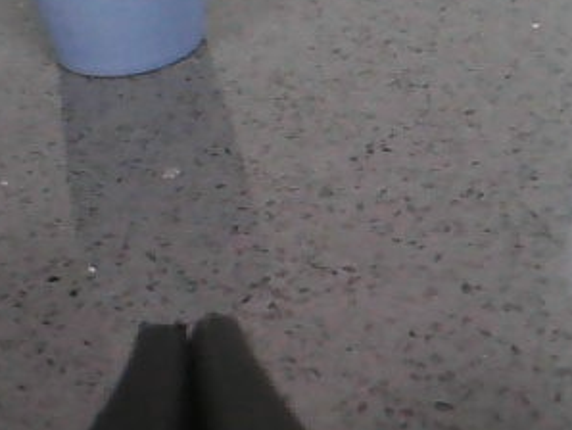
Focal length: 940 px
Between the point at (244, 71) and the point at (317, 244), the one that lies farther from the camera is the point at (244, 71).
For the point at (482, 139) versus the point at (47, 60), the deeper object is the point at (47, 60).
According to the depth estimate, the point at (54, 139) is 286 millimetres from the camera.
